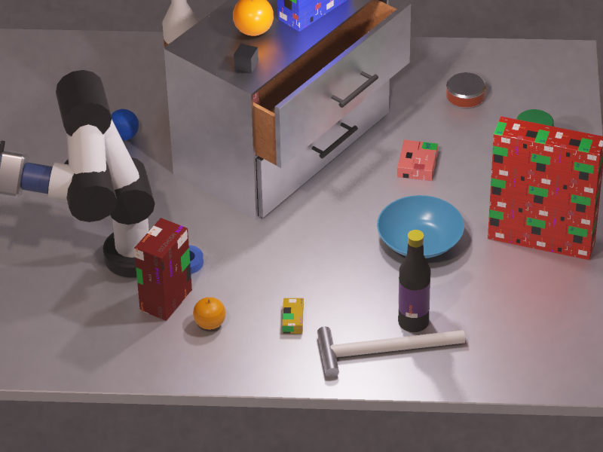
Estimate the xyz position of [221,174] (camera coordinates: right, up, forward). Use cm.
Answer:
(-16.1, 10.5, 458.0)

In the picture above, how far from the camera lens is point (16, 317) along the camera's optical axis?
4404 mm

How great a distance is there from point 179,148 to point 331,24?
16.16 inches

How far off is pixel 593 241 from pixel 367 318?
0.490 metres

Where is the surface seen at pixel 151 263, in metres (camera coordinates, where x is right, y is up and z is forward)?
(-0.286, -0.071, 4.298)

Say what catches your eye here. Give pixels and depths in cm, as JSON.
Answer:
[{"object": "bottle", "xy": [414, 286], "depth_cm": 427.2}, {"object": "ball", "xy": [125, 123], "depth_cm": 473.0}]

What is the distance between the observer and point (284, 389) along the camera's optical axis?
4255mm

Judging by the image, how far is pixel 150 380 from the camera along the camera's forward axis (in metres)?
4.279

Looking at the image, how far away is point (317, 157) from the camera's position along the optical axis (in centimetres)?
465.5

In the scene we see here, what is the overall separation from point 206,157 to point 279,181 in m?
0.156

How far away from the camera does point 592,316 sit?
4382mm

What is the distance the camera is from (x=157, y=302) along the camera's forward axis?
436.6 centimetres

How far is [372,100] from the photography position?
473.6 centimetres

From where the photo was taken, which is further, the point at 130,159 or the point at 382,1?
the point at 382,1

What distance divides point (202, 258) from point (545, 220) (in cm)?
68.3

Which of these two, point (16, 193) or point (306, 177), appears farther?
point (306, 177)

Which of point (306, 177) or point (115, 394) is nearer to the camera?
point (115, 394)

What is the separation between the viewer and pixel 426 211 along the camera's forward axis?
15.005 ft
